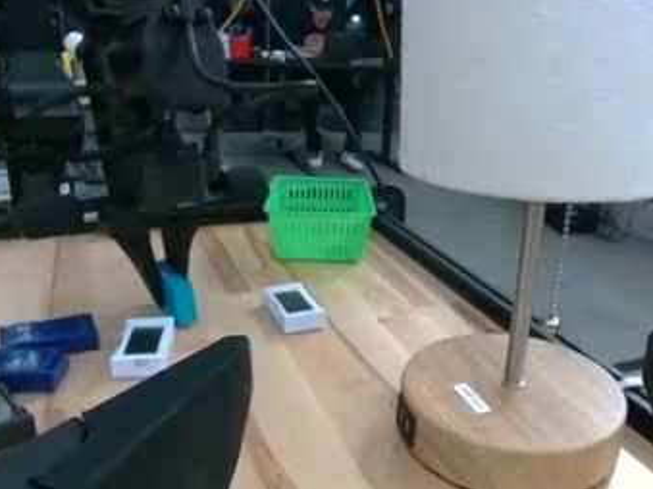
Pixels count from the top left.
Query: Teleop check — nudging the hand 0.16 meters forward, would it still be short of the white plug-in charger block @ <145, 349>?
Result: yes
Query: How far to go forward till I'm level with the lamp @ <559, 8>?
Result: It's 0.177 meters.
Query: In end-effector terms, how much left/right and up/down until the tool tip points at the lamp @ <559, 8>?
Result: 0.053 meters to the right and 0.064 meters up, then it's aligned.
